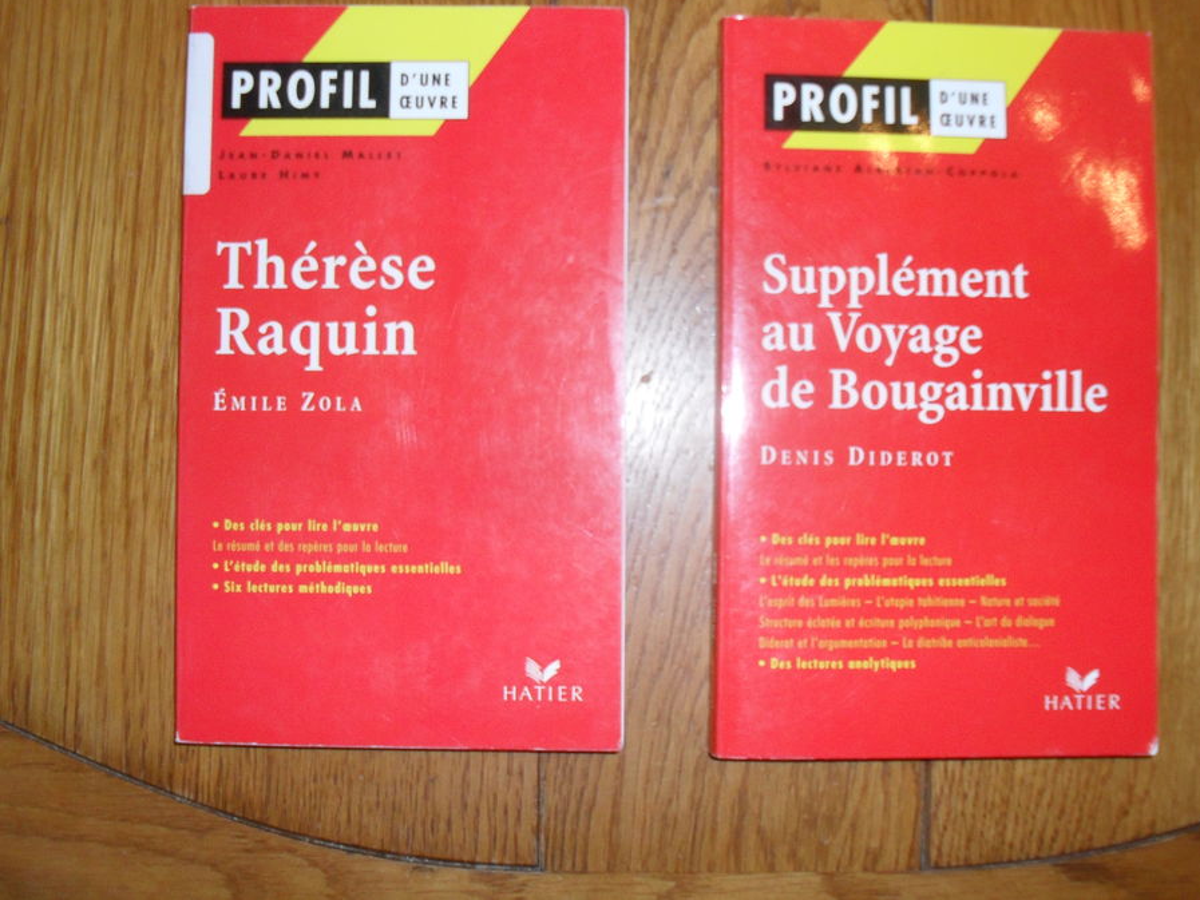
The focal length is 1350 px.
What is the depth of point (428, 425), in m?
0.328
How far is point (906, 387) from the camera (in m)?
0.331
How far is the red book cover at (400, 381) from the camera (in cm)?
33.2
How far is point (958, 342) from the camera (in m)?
0.331
